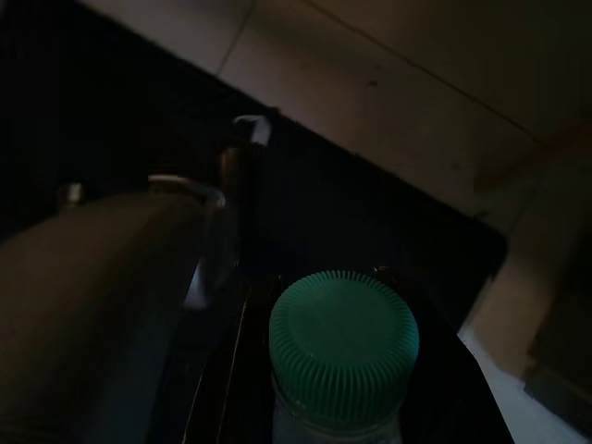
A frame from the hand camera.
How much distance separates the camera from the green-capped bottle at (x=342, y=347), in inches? Around 2.5 inches
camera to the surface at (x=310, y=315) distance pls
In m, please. Around 0.069 metres
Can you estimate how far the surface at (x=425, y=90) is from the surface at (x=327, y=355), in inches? Around 25.1 inches
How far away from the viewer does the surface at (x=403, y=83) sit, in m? Around 0.616 metres
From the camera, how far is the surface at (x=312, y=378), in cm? Around 6.1 centimetres
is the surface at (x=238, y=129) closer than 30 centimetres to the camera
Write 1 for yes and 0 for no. 0
